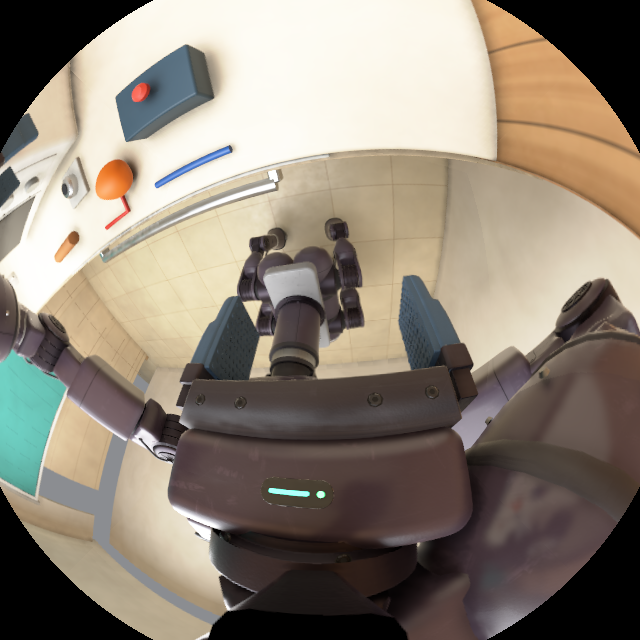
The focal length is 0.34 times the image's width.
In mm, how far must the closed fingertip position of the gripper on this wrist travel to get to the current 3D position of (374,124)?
252

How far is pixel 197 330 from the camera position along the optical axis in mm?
1854

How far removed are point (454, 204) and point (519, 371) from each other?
1.147 meters

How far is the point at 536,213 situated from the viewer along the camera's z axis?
15.00 inches

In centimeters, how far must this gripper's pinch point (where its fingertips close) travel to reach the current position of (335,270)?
68.7

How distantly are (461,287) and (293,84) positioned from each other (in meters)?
1.217

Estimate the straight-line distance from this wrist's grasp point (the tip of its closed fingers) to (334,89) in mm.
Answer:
272

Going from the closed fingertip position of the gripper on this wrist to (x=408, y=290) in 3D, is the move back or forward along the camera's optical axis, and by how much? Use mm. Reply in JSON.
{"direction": "back", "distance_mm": 27}

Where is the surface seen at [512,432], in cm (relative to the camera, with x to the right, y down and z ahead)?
(6.3, 3.7, 4.5)

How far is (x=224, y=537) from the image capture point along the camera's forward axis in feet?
0.112

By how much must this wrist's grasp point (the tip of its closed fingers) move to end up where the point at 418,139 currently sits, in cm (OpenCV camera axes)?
(12.7, -22.8, 6.2)

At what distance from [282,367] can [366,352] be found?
4.905 feet

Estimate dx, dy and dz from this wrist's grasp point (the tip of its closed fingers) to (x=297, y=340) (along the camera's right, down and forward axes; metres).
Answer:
(-0.069, 0.068, 0.518)

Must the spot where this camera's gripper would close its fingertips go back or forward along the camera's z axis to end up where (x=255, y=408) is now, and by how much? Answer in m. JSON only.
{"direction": "back", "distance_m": 0.068}

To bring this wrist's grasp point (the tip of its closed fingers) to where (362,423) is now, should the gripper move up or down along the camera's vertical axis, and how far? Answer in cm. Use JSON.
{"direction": "down", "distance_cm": 3.5}

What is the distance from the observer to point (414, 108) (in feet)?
0.530

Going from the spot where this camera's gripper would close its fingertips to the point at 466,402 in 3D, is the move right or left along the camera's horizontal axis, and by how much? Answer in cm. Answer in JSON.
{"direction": "right", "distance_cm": 5.1}

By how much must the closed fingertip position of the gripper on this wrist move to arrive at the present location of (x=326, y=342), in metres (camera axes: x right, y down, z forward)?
(0.027, 0.106, 0.825)

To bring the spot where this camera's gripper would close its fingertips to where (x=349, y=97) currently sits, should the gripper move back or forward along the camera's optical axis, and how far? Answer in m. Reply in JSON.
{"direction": "forward", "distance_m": 0.031}

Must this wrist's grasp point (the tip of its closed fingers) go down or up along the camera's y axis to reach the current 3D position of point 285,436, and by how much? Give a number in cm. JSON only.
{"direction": "down", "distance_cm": 4.0}
